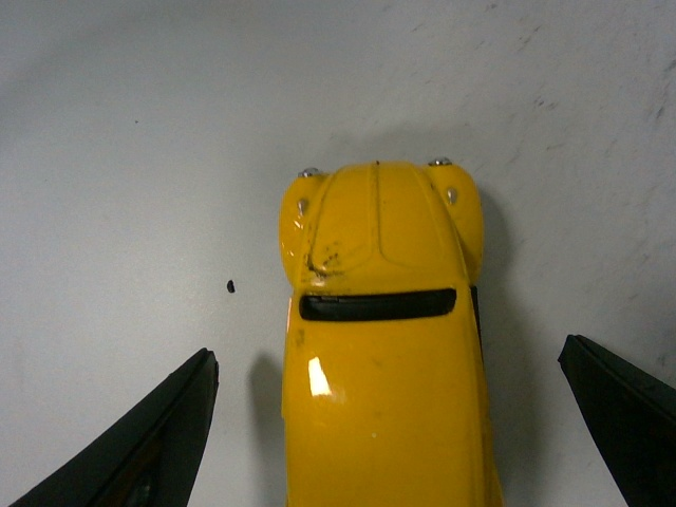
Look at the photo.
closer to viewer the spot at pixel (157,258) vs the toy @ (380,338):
The toy @ (380,338)
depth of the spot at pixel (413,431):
75 millimeters
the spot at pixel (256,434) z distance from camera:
112 millimeters
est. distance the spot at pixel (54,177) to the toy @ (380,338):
125 millimeters
